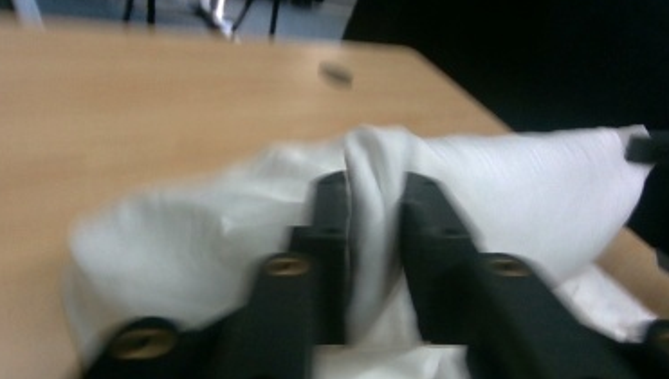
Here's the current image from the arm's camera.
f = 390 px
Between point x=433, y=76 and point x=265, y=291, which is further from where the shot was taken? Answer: point x=433, y=76
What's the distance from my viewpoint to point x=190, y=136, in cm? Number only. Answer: 34.0
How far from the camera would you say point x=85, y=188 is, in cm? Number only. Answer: 26.3
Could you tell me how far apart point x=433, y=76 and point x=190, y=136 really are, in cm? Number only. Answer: 46.9
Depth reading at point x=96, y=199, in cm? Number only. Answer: 26.0
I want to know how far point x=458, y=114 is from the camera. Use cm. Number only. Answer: 58.5
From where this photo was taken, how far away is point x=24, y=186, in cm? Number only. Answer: 24.8
